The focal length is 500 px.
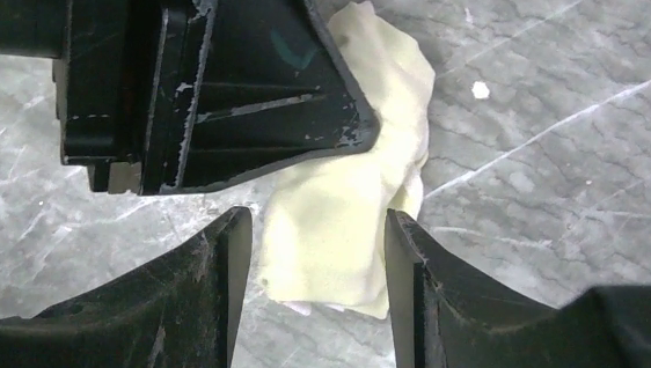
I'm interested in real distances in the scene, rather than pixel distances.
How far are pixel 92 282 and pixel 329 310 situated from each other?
107 millimetres

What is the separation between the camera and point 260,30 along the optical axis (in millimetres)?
127

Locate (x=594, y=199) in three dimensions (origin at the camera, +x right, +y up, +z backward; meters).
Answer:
(0.105, -0.006, -0.193)

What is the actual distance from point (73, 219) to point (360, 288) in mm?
136

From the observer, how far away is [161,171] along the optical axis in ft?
0.41

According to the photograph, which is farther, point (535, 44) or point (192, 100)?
point (535, 44)

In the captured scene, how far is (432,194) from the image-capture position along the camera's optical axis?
20.2cm

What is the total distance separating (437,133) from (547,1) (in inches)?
2.63

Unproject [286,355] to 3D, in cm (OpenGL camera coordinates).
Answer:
(-1.6, -7.2, -21.6)

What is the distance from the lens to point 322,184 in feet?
0.57

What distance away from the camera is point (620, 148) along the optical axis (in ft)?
0.62

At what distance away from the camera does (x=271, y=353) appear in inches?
8.56

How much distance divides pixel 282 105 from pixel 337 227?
51 mm

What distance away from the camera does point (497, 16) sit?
0.19 m

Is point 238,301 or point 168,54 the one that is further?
point 238,301

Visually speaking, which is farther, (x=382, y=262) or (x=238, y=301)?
(x=382, y=262)

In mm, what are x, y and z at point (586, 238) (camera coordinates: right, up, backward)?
(102, -21, -195)

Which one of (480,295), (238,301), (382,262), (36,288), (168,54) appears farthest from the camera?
(36,288)

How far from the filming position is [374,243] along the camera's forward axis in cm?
17.7

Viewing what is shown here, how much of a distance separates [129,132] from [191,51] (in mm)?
26

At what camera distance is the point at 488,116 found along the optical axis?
197 millimetres

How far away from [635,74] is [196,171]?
0.547 ft

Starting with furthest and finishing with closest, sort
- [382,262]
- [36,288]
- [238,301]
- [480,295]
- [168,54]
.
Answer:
[36,288] → [382,262] → [238,301] → [168,54] → [480,295]
